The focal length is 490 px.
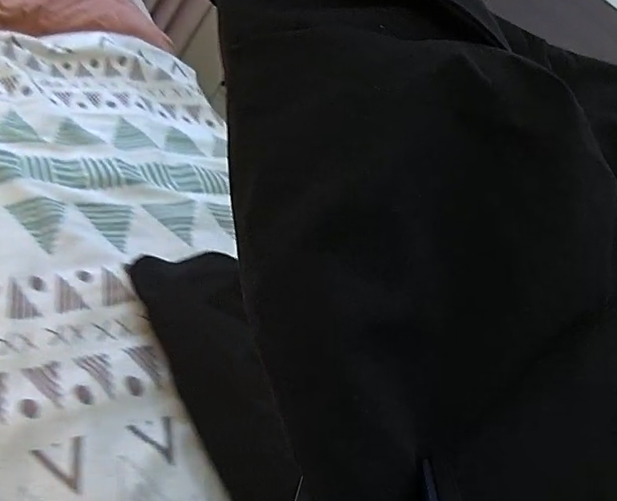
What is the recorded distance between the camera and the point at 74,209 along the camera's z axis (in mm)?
458

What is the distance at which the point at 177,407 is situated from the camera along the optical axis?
36.6cm

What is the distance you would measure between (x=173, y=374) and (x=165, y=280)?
0.08 meters

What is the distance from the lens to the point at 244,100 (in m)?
0.14

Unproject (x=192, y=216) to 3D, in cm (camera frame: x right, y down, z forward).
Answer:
(-13.4, -4.1, 55.6)

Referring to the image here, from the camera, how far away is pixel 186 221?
0.54m

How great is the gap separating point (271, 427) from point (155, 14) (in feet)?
4.72

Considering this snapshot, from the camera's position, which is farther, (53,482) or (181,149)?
(181,149)

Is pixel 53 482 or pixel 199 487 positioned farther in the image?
pixel 199 487

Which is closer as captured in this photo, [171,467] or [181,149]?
[171,467]

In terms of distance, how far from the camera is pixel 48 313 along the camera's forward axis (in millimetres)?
359

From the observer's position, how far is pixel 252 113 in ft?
0.44

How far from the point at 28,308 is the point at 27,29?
0.52m

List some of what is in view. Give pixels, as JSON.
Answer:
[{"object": "big black garment", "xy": [450, 204]}]

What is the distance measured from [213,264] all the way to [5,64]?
44.8 centimetres

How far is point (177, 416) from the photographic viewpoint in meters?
0.36

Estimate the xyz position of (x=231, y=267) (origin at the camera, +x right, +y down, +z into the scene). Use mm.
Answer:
(-68, 14, 431)

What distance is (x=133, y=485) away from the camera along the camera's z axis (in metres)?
0.30
